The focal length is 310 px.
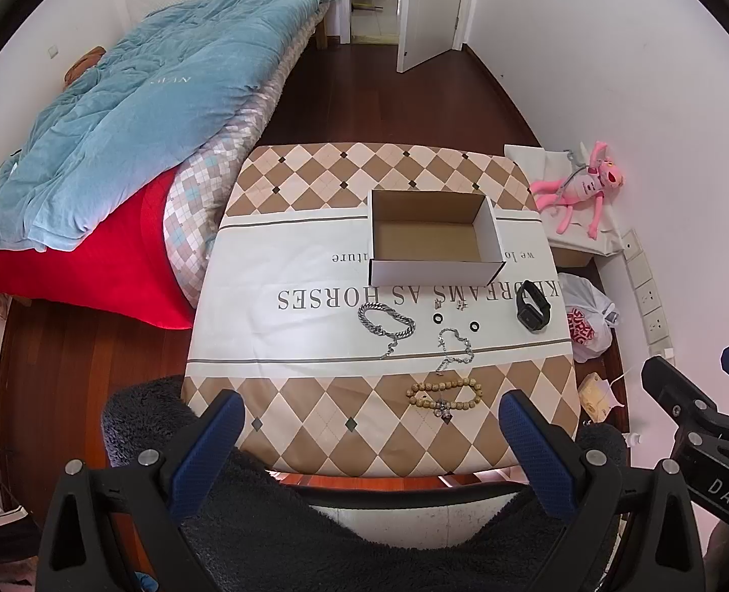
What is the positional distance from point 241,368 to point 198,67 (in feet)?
2.082

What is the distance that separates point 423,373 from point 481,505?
0.210 meters

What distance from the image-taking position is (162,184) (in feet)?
1.501

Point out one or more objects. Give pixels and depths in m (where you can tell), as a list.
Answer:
- empty white cardboard box (434, 240): 0.471 m
- silver chain bracelet (386, 321)
- wooden bead bracelet (445, 395)
- thin silver necklace (454, 347)
- black smart band (532, 306)

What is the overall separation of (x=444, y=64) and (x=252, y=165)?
1901 millimetres

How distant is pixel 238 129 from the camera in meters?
0.603

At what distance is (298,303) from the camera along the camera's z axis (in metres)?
0.427

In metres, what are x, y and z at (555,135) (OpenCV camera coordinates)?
(0.817, -0.695, 1.016)

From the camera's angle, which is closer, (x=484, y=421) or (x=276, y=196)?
(x=484, y=421)

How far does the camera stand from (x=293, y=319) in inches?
16.41

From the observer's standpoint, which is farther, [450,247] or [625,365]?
[625,365]

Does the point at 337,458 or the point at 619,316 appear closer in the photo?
the point at 337,458

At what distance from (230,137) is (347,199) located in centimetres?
33.8

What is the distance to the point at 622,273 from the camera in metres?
0.744

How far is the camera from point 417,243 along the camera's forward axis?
18.41 inches

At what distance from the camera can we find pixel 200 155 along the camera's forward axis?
20.62 inches

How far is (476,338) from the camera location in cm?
40.8

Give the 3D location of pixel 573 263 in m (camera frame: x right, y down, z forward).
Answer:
(0.701, -0.111, 0.868)
